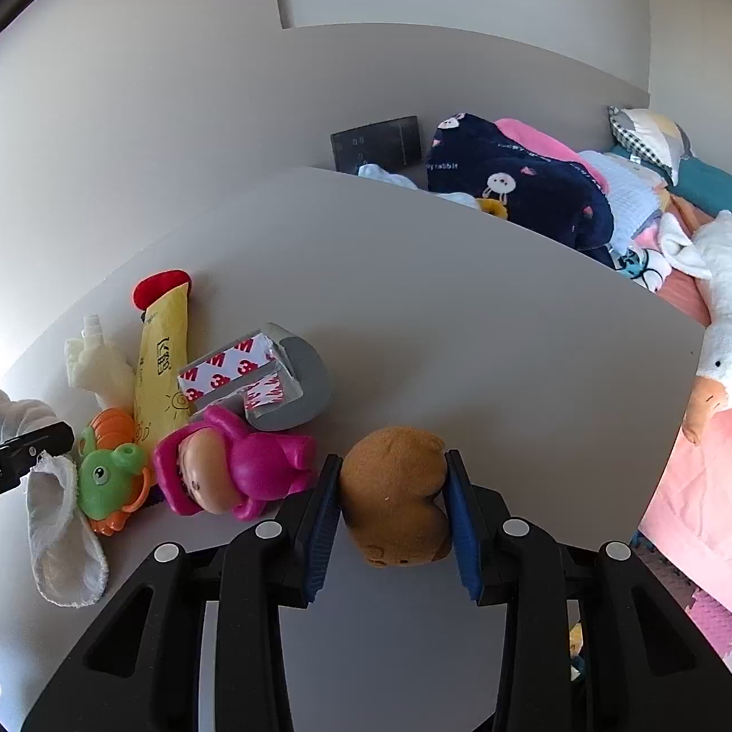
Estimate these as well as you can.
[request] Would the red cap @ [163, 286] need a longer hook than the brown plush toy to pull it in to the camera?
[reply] yes
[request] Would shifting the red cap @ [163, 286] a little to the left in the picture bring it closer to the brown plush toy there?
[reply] no
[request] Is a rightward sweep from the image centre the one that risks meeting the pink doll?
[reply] no
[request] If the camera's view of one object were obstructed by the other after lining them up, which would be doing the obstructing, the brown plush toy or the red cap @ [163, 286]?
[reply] the brown plush toy
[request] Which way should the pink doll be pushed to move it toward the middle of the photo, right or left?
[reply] right
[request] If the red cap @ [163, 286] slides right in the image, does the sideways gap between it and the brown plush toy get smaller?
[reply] yes
